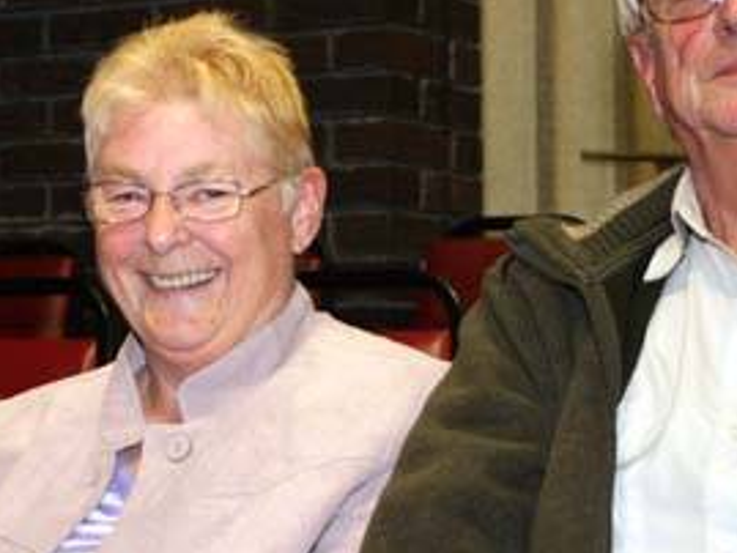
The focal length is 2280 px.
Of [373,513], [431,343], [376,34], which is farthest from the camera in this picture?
[376,34]

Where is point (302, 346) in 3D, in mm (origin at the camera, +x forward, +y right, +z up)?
(2375, -68, -73)

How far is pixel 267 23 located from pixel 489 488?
3325 mm

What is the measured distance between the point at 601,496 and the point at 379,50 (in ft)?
10.5

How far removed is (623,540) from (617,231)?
0.32 m

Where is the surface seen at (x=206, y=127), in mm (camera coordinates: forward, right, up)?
(2330, -165, 153)

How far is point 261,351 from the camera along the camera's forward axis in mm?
2344

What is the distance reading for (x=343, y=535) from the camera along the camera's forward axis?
220 centimetres

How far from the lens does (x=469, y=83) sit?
5.47 m

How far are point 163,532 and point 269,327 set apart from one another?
257mm

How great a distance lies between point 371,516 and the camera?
2188 millimetres

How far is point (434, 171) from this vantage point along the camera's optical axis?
210 inches

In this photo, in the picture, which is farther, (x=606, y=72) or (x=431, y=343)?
(x=606, y=72)

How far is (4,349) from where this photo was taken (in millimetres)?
3381

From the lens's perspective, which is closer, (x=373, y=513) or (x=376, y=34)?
(x=373, y=513)

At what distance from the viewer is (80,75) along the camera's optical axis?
561 centimetres

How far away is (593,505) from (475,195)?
3406 millimetres

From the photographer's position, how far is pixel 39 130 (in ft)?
18.6

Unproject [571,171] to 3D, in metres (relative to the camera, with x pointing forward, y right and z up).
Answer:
(5.54, 0.49, 0.25)

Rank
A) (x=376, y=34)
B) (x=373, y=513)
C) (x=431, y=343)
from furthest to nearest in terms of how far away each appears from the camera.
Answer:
(x=376, y=34), (x=431, y=343), (x=373, y=513)

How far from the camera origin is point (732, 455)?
208cm

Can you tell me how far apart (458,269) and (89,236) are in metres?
1.44

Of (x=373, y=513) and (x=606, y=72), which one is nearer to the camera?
(x=373, y=513)
